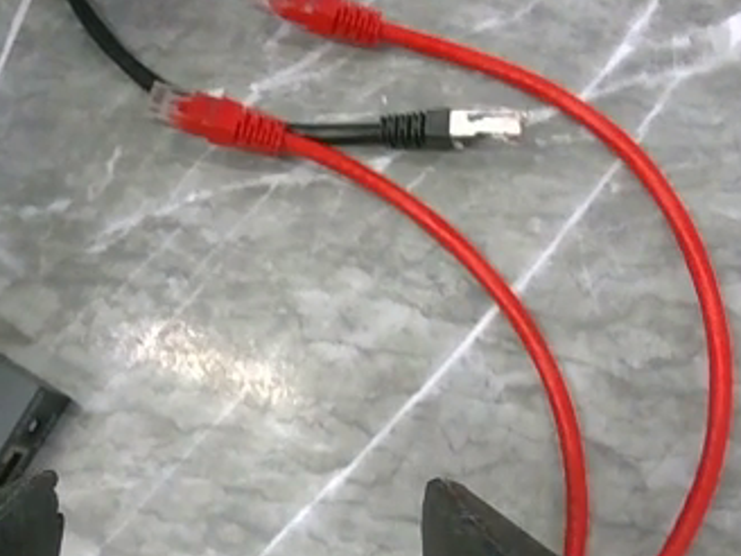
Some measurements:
Query: If the end effector travels 81 millimetres straight along where it's pointed, does it stop short of the red plug at (x=333, y=16)? True or false?
Result: True.
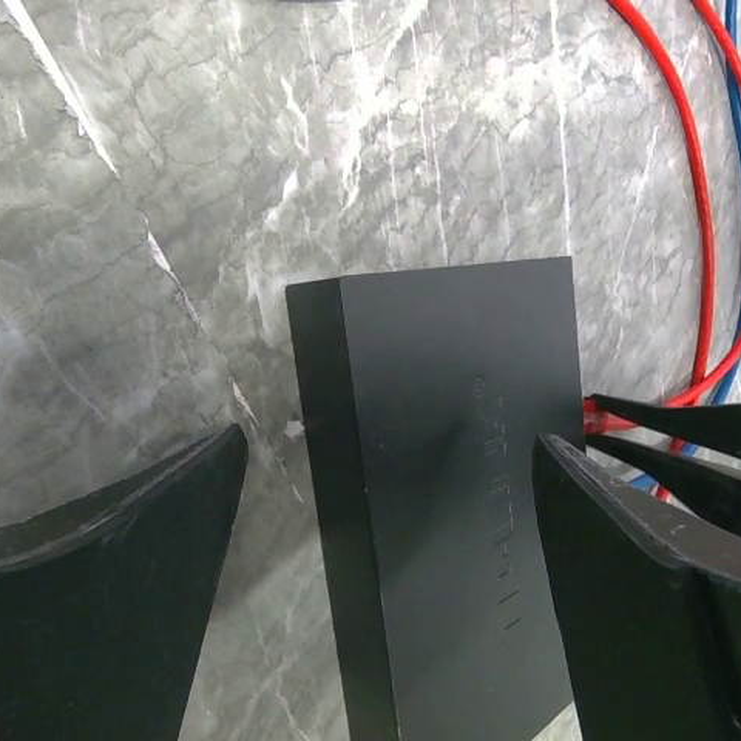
Query: If the end effector travels 40 millimetres straight along where it's pointed, does it stop short of the black box at (x=436, y=371)? True or false?
Result: False.
